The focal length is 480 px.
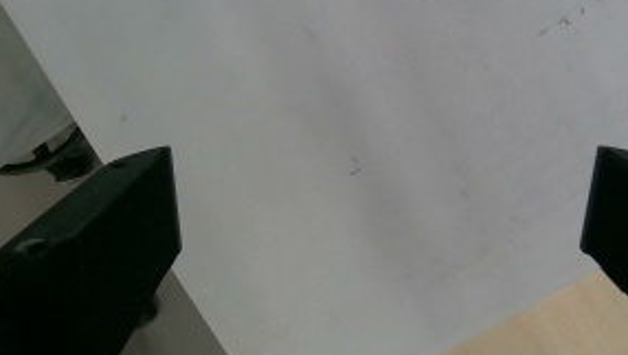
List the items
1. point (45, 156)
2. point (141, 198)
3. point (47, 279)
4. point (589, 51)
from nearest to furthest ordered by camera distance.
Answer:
point (47, 279), point (141, 198), point (589, 51), point (45, 156)

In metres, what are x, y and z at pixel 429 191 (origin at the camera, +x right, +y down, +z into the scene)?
(0.055, 0.007, 0.226)

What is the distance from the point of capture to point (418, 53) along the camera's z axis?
212 millimetres

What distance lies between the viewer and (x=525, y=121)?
21.7cm

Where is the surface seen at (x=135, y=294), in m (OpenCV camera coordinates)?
(-0.031, 0.020, 0.086)

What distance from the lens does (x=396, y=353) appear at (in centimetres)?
24.4

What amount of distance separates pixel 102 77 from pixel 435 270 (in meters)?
0.181

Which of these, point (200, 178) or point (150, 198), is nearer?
point (150, 198)

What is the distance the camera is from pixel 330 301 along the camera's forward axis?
0.784 ft

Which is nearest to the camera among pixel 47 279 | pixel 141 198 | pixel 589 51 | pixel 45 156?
pixel 47 279

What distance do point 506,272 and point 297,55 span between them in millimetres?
145

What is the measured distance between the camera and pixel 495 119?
218 millimetres

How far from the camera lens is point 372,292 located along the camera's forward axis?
23.7 cm

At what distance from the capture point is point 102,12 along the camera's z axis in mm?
213

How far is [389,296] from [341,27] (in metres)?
0.132

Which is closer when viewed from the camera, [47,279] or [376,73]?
[47,279]

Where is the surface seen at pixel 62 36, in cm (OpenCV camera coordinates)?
(-11.3, -6.4, 21.6)

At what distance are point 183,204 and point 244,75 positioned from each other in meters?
0.068

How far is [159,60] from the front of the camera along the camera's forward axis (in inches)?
8.51

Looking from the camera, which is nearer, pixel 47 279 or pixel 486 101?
pixel 47 279

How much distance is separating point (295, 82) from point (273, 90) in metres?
0.011

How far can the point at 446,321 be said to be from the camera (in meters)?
0.239

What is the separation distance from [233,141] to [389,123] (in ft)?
0.239
